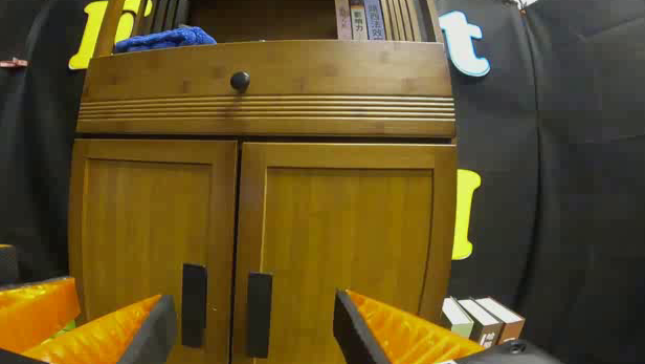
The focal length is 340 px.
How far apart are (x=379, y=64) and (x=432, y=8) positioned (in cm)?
15.7

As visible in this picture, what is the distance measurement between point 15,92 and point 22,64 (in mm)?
124

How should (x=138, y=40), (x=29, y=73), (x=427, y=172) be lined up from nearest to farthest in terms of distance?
(x=427, y=172), (x=138, y=40), (x=29, y=73)

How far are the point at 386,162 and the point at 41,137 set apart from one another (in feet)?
3.439

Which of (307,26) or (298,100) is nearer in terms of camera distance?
(298,100)

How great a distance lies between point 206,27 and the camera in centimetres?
82.3

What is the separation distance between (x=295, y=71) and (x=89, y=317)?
553 mm

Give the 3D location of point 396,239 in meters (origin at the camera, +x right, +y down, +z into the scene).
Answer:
(0.095, 0.084, 0.417)

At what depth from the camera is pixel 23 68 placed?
75.1cm

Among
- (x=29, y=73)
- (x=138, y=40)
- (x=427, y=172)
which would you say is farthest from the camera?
(x=29, y=73)

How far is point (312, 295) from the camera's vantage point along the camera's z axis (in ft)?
1.376

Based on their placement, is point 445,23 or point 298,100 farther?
point 445,23

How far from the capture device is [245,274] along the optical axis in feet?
1.378

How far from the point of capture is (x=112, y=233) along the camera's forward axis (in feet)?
1.380

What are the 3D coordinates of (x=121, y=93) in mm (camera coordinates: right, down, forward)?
(-299, -147, 423)

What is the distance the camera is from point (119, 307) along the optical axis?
0.419 metres

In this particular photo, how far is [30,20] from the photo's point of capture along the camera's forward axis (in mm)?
750

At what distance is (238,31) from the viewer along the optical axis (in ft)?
2.679

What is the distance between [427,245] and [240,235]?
9.52 inches

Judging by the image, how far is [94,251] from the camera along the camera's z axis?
1.373 ft

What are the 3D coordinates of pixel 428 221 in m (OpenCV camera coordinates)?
(0.137, 0.060, 0.415)

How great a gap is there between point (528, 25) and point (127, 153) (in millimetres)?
1408
